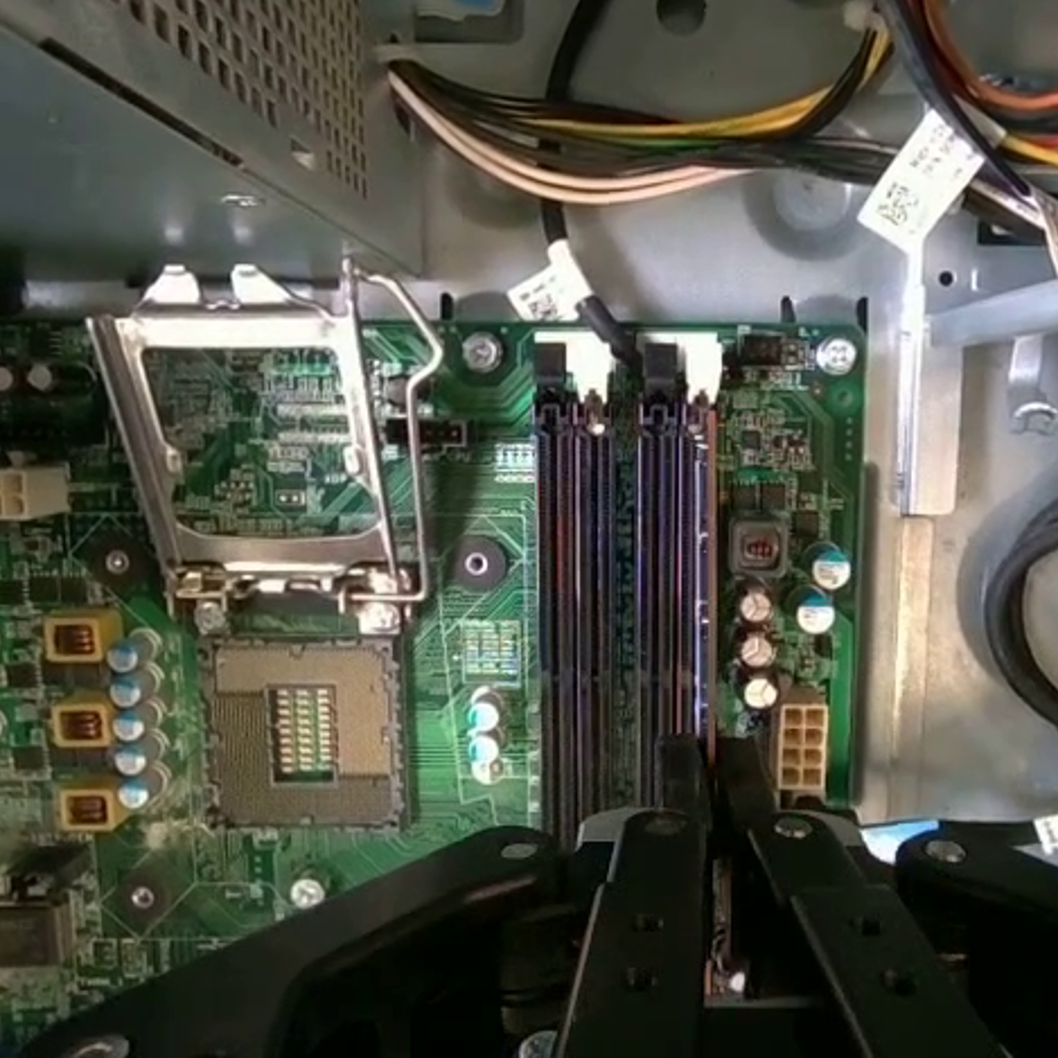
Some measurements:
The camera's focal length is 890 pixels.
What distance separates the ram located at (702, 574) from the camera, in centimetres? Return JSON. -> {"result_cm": 17.5}
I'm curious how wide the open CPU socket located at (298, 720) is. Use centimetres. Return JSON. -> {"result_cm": 3.9}
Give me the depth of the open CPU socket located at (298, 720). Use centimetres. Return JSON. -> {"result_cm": 18.9}
